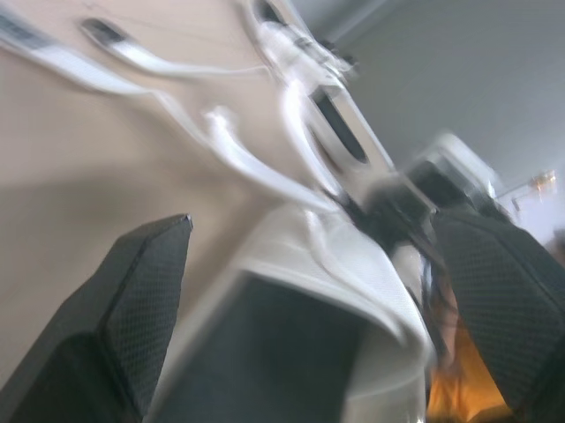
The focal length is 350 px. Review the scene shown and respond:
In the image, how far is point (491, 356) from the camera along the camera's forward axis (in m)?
0.07

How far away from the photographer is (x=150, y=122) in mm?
212

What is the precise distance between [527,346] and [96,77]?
0.23 metres

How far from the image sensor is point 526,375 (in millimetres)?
63

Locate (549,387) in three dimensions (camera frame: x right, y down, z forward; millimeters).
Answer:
(46, 31, 59)

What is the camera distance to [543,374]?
60 mm

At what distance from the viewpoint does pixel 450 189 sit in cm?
24.6

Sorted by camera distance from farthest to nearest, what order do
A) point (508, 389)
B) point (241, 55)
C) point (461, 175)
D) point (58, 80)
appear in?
1. point (241, 55)
2. point (461, 175)
3. point (58, 80)
4. point (508, 389)

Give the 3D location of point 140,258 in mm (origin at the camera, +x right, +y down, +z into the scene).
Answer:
(-28, 9, 68)

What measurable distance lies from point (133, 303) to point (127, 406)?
0.74 inches

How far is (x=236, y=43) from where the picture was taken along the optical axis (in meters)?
0.44

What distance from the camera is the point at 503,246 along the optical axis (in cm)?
7.0

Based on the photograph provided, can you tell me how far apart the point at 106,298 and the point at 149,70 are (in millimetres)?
223

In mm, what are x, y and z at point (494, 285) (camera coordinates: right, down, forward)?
(44, 15, 71)

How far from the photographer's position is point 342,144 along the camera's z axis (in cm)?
48.8

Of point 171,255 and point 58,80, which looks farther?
point 58,80

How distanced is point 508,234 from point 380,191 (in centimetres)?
19.4

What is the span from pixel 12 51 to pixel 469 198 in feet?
0.93

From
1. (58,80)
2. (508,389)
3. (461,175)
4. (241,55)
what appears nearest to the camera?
(508,389)

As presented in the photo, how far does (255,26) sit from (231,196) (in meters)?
0.36

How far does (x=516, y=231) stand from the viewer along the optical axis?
0.08 metres

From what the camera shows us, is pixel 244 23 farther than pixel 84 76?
Yes
